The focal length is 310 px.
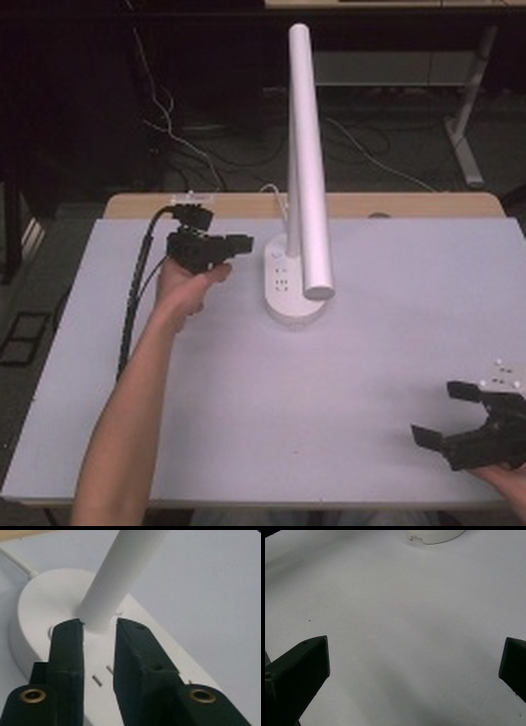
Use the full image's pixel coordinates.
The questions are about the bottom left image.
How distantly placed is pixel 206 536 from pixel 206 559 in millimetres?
58

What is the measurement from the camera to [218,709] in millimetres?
70

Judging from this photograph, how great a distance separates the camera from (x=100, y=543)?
331 mm

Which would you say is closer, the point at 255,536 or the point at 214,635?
the point at 214,635

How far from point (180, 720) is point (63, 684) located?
28 mm

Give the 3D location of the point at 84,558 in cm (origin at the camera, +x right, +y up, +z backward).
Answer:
(-4.5, 6.8, -30.4)

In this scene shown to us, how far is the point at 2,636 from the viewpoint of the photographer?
207 mm

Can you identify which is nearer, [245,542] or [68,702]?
[68,702]

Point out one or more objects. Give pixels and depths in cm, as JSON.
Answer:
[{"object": "pole", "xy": [140, 539], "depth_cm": 15.8}]

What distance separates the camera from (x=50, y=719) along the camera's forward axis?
6.0 centimetres

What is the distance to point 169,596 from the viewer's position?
0.327 m

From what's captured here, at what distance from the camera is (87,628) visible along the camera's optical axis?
0.666 feet

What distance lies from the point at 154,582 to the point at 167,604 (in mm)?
29

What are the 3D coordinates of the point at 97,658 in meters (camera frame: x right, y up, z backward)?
(-0.021, -0.019, -0.196)

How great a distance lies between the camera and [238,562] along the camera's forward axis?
17.35 inches

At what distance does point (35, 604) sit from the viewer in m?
0.199

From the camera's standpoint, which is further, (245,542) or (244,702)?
(245,542)
